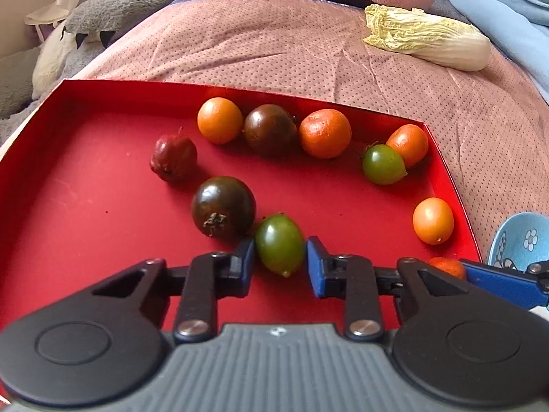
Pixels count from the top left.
Operator: width of the glossy green oval tomato seen at [280, 243]?
Robot: approximately 2.9 centimetres
Operator: width of the large orange fruit seen at [326, 130]?
Robot: approximately 4.0 centimetres
Operator: closest to cam between the glossy green oval tomato seen at [280, 243] and the small dark red fruit seen at [175, 157]?
Robot: the glossy green oval tomato
